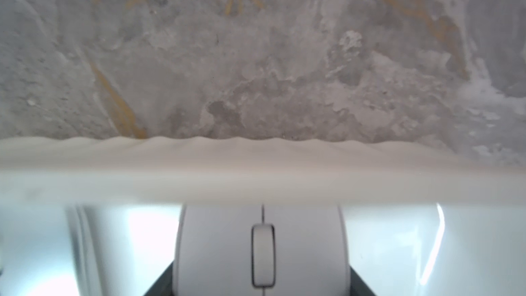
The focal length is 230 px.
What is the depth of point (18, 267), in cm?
9.1
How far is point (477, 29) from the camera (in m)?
0.10
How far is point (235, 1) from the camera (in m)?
0.09
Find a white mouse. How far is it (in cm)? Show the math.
Location: (261, 272)
Endpoints: (173, 275), (349, 275)
Apparent span = 349 - 173 = 176 px
Real span ≈ 5.4 cm
Distance from the camera = focal length * real span / apparent span = 230 * 5.4 / 176 = 7.1 cm
